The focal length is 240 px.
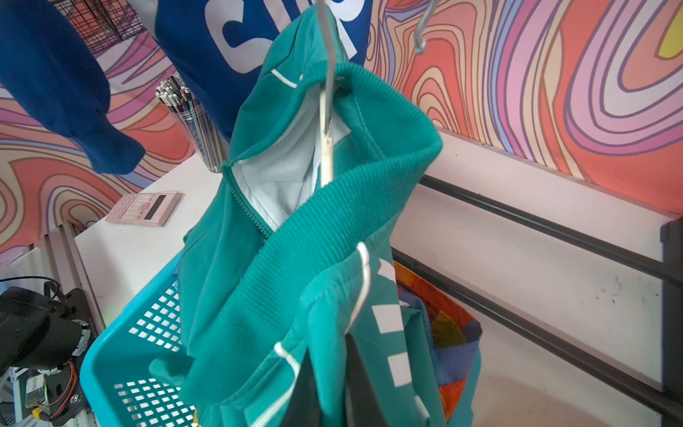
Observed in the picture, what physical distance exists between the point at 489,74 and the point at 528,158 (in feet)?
0.594

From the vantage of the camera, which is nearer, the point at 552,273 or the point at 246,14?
the point at 246,14

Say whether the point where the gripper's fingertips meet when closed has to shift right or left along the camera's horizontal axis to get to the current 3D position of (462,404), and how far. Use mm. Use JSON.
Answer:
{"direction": "right", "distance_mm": 110}

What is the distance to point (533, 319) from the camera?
321 millimetres

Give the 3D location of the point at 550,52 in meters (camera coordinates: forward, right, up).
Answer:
(0.388, 0.359, 0.244)

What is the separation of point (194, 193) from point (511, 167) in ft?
2.200

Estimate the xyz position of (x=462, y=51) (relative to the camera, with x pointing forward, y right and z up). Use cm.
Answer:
(46.8, 26.1, 29.7)

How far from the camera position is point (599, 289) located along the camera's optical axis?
1.081 ft

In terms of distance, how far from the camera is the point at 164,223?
50.5 centimetres

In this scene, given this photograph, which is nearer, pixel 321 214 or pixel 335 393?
pixel 335 393

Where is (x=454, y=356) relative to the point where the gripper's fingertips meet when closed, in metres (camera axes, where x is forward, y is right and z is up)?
(0.108, 0.106, -0.063)

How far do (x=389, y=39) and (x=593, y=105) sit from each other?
1.295ft

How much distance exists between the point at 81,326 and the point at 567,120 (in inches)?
34.41

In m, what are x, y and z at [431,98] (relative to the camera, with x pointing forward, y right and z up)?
(0.563, 0.240, 0.253)

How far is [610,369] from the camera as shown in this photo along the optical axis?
10.13 inches

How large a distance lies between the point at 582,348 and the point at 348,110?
406 mm

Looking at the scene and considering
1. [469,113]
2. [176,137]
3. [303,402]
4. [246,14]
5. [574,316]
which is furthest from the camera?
[176,137]

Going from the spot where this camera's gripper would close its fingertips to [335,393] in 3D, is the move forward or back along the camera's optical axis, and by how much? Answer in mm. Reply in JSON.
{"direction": "back", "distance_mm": 29}

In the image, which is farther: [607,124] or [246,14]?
[607,124]

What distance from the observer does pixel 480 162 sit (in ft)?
1.599

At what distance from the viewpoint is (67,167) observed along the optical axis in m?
0.511

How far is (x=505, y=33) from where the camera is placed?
1.350 feet

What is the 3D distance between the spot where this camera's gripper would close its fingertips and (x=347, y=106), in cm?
10.5

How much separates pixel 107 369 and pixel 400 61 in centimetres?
71.5

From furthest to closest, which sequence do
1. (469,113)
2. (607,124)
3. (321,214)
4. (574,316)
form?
(469,113) → (607,124) → (574,316) → (321,214)

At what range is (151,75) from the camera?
542mm

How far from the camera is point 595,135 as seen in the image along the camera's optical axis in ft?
1.330
